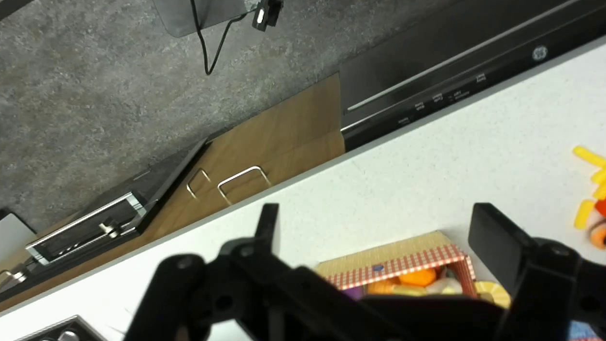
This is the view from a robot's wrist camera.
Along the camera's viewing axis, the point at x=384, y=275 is 534 mm out.
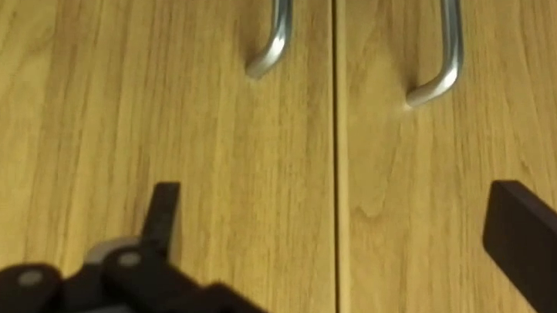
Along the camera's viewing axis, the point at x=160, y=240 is 125 mm out.
